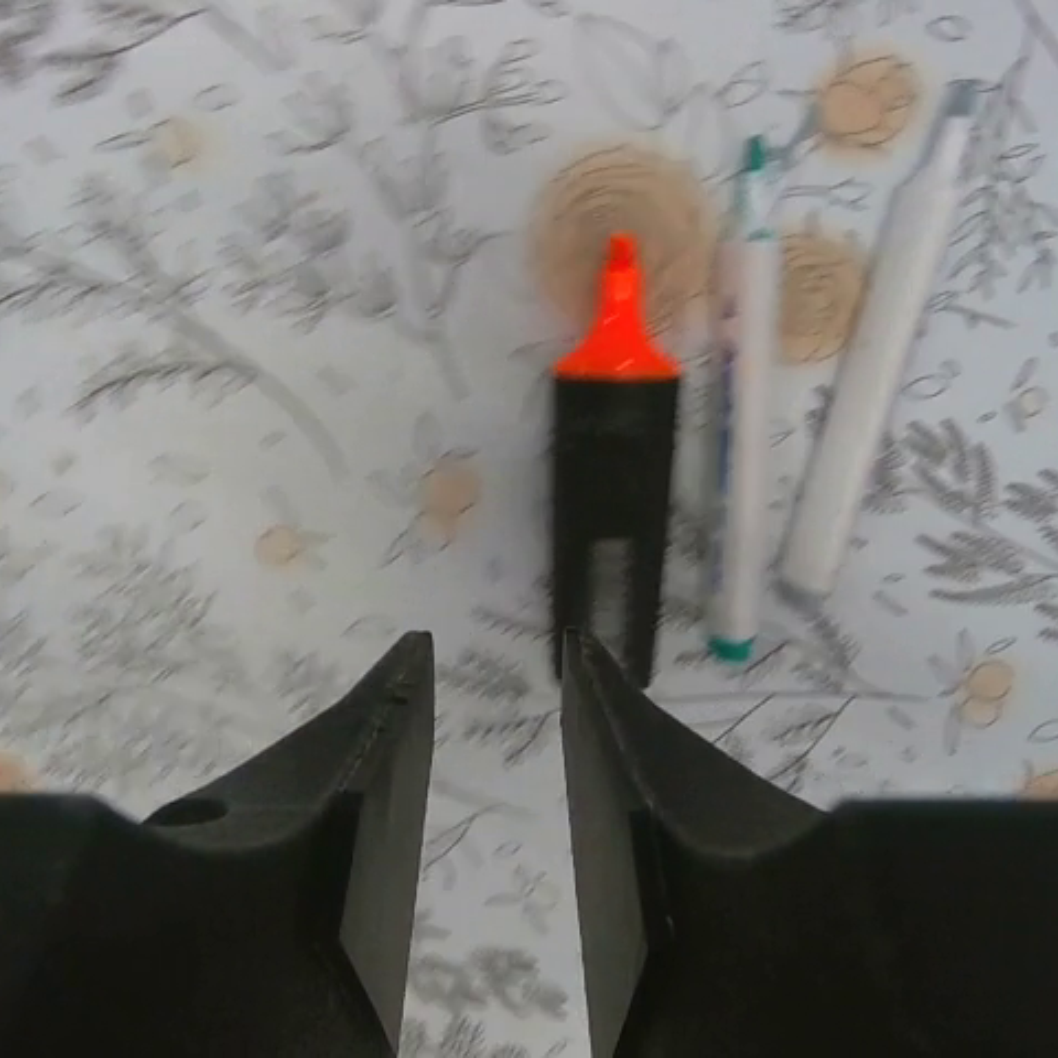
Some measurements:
In real life, the slim white pen at <924, 203> is about 11.0 cm long.
The breadth of the slim white pen at <924, 203> is about 1.1 cm.
The range from the camera to the slim white pen at <924, 203> is 17.4 cm.
